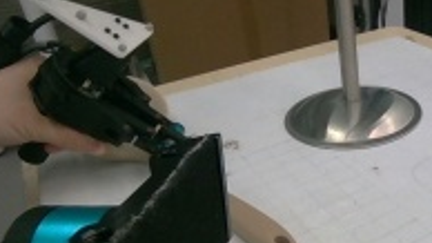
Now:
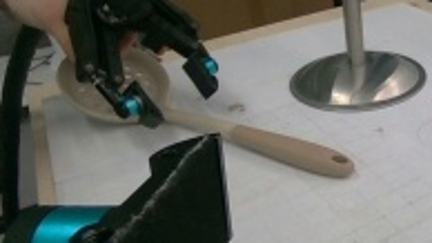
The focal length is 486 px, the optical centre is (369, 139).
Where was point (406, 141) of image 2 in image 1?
[402, 180]
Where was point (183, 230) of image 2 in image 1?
on the gripper
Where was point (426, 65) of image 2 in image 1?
[421, 101]
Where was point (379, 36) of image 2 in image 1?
[375, 71]
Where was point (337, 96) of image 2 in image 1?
[332, 134]
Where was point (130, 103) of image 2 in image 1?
moved
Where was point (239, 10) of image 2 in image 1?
[236, 39]
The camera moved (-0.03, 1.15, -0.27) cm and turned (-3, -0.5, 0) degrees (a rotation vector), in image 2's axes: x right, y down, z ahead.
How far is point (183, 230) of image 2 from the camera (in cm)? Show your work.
In image 1: it moves with the camera, so can't triangulate
Depth ≈ 7.8 cm
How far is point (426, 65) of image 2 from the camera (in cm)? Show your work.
In image 1: (421, 101)
Lens distortion: small
Without the rotation = (421, 101) rotated by (3, 0.5, 0) degrees = (426, 75)
Parallax in y = 75 − 65 = 10 px
Pixels from centre = 75 − 139 = -64 px
Depth = (focal length × move down − pixels from centre × move ahead) ÷ parallax = (486 × 1.15 − (-64) × (-0.27)) ÷ 10 = (558.9 − 17.28) ÷ 10 = 541.62 ÷ 10 = 54.2 cm
